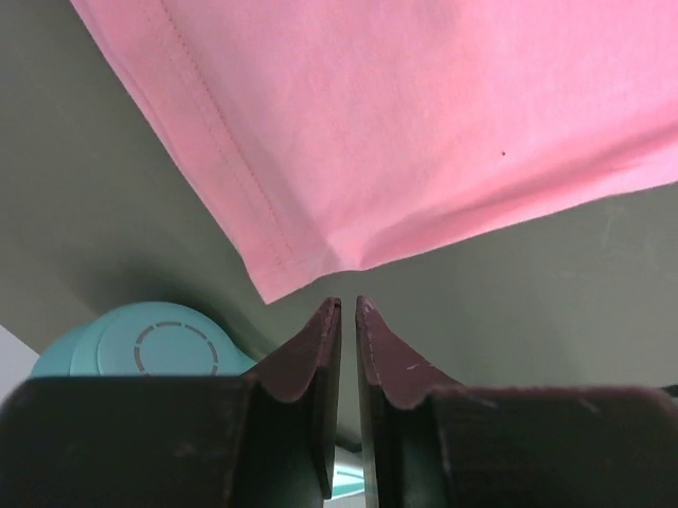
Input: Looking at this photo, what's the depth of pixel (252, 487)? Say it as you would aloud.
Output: four centimetres
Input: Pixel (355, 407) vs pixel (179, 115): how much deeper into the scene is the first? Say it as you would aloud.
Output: nine centimetres
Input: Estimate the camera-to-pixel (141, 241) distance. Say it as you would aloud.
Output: eighteen centimetres
